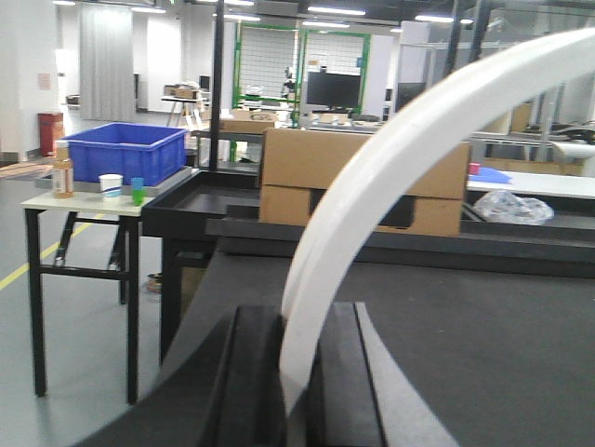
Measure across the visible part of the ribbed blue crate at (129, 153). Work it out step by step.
True span ≈ 46.2 cm
Edges: (70, 150), (184, 157)
Span in the image = √((184 − 70)² + (157 − 150)²) = 114 px
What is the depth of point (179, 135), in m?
1.92
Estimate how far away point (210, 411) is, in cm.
7.1
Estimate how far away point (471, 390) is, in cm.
64.1
